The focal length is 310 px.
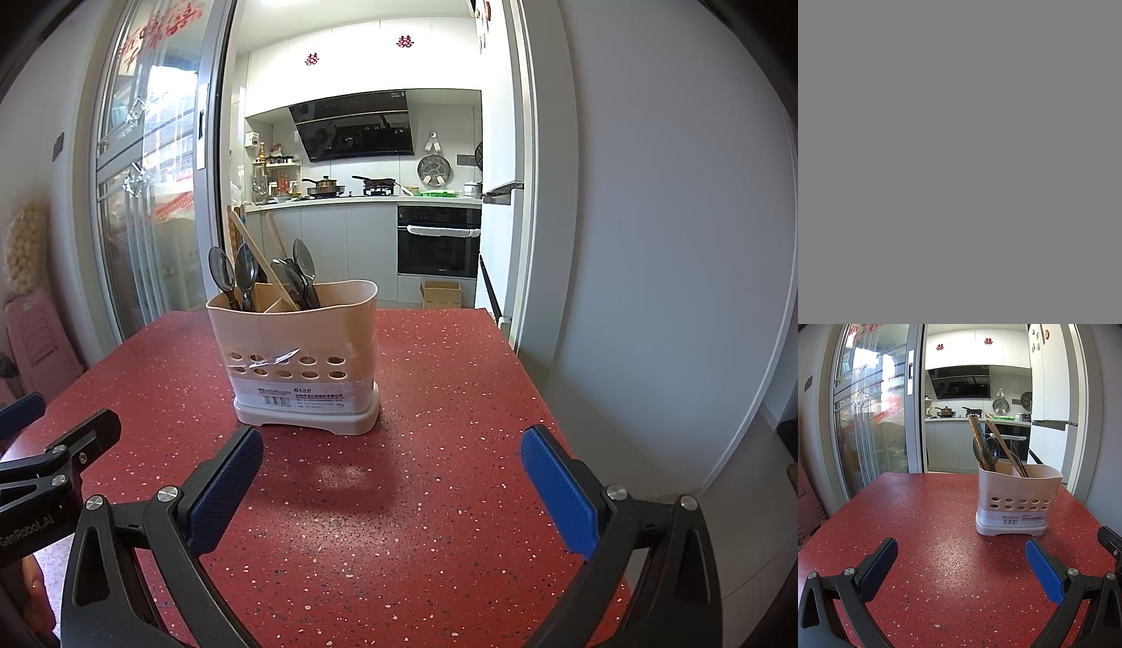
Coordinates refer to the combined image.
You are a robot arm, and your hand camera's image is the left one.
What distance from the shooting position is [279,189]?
7.298ft

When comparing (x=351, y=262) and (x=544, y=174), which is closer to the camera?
(x=544, y=174)

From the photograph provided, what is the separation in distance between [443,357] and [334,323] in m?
0.229

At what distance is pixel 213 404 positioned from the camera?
1.060 ft

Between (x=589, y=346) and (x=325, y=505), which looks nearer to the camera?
(x=325, y=505)

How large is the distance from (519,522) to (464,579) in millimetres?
65

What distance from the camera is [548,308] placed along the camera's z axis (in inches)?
17.24

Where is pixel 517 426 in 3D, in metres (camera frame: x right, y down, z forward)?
(0.131, 0.089, 0.292)

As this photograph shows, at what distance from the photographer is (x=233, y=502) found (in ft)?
0.256

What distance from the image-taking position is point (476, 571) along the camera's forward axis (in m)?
0.158

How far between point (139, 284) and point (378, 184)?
1758 mm

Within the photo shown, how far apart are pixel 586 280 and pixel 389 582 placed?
0.468 m

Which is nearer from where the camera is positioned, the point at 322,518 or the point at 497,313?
the point at 322,518

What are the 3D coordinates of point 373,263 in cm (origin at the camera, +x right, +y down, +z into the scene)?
(-11.2, -52.0, 201.2)

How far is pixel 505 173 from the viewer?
0.590 m

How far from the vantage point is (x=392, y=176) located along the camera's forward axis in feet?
7.096

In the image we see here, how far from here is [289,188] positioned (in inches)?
88.81
